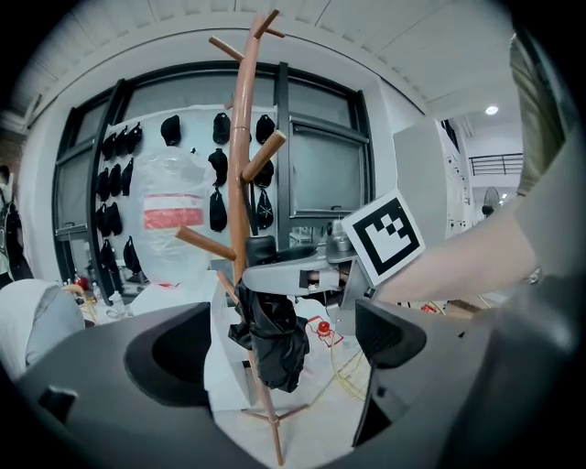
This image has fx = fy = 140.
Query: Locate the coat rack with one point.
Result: (240, 175)
